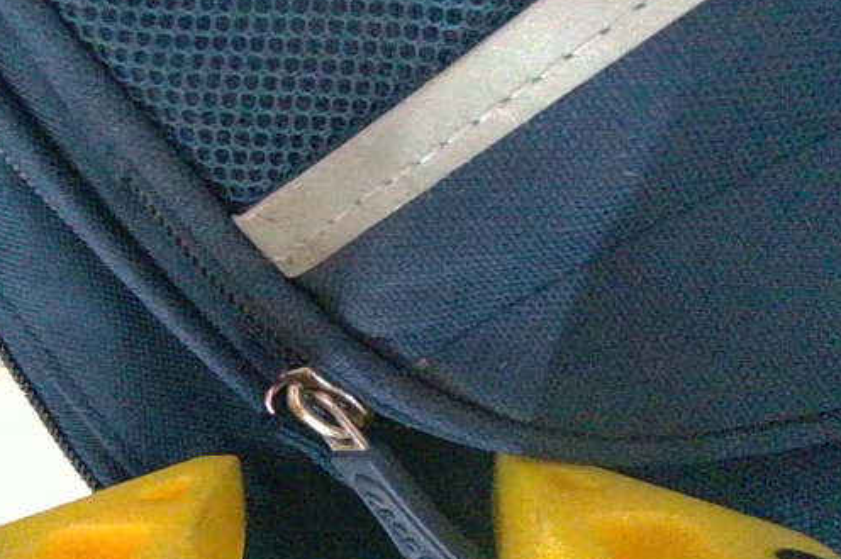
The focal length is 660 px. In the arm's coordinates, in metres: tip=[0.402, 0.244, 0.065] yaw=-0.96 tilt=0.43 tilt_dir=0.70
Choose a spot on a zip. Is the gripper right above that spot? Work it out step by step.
Zip: pixel (431, 544)
Where the gripper would land: (367, 483)
Gap right in the picture ≈ 0.008 m
Gap up in the picture ≈ -0.006 m
Picture right, in the arm's axes = (cos(yaw), sin(yaw)) = (cos(-0.96), sin(-0.96)) = (0.574, -0.819)
Picture up, in the arm's axes = (-sin(yaw), cos(yaw)) = (0.819, 0.574)
Move = gap right · picture right + gap up · picture up = 0.008 · (0.574, -0.819) + (-0.006) · (0.819, 0.574) = (0.000, -0.010) m
New position = tip + move = (0.402, 0.244) + (0.000, -0.010) = (0.402, 0.234) m
Length of the move = √(0.000² + (-0.010)²) = 0.010 m
Lined up (within 0.02 m)? 0.010 < 0.02, so yes
